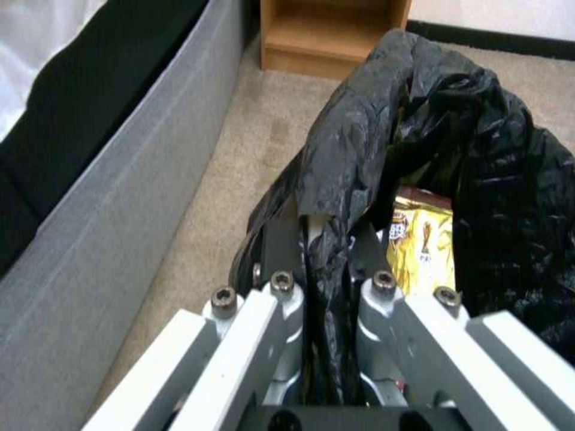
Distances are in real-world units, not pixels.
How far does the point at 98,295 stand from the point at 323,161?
36.2cm

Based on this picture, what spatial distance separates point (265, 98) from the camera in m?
0.807

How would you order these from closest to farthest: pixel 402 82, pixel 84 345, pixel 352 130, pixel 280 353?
pixel 280 353
pixel 352 130
pixel 402 82
pixel 84 345

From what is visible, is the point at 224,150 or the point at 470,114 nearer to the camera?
the point at 470,114

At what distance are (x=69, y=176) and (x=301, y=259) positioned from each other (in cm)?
35.3

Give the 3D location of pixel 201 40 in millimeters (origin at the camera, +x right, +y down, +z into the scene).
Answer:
(-170, -257, 580)

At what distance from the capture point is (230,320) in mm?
89

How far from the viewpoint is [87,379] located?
14.42 inches

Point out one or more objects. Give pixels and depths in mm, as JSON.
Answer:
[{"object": "glossy gold-brown wrapper", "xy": [421, 245], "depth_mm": 222}]

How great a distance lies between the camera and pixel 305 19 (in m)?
0.946

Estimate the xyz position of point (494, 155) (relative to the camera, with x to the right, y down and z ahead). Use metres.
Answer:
(0.128, -0.027, 0.180)

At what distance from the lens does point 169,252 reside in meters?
0.524

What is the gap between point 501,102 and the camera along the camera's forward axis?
165 millimetres

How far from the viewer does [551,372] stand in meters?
0.064

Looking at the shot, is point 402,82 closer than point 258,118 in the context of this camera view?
Yes

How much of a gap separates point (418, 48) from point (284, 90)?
713mm

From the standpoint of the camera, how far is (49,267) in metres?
0.296

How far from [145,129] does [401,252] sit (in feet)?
1.218
